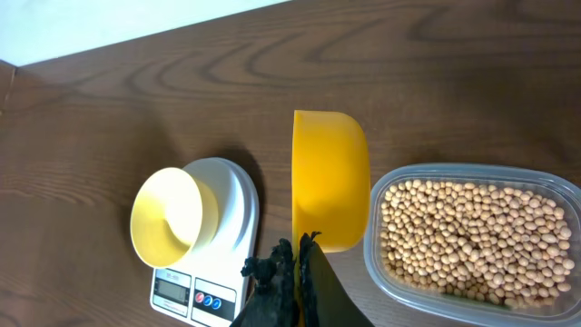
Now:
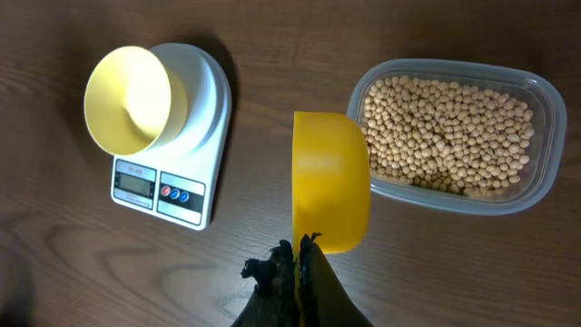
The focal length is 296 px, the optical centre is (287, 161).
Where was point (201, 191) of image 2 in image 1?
[232, 297]
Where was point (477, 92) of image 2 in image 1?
[495, 191]
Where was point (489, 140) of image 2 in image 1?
[522, 241]
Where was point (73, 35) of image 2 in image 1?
[129, 155]
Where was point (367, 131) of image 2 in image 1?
[388, 235]
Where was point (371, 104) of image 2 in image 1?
[389, 208]
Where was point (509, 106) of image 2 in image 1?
[535, 204]
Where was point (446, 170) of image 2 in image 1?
[480, 275]
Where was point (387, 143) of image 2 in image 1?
[410, 248]
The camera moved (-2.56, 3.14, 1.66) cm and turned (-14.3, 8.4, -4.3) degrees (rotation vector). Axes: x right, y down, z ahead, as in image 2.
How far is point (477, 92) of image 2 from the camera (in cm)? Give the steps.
Match in image 1: (495, 191)
Lens distortion: small
Without the rotation = (495, 191) rotated by (14.3, -8.4, 4.3) degrees = (436, 130)
Parallax in x = 436 - 477 = -41 px
Pixels from centre = 436 - 287 = 149 px
Depth = (focal length * move right - pixels from centre * move ahead) / parallax = (296 * (-2.56) - 149 * 1.66) / (-41) = (-757.76 - 247.34) / (-41) = -1005.1 / (-41) = 24.5 cm
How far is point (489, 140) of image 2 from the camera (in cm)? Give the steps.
Match in image 1: (522, 241)
Lens distortion: small
Without the rotation = (522, 241) rotated by (14.3, -8.4, 4.3) degrees = (448, 175)
Parallax in x = 448 - 489 = -41 px
Pixels from centre = 448 - 287 = 161 px
Depth = (focal length * move right - pixels from centre * move ahead) / parallax = (296 * (-2.56) - 161 * 1.66) / (-41) = (-757.76 - 267.26) / (-41) = -1025.02 / (-41) = 25.0 cm
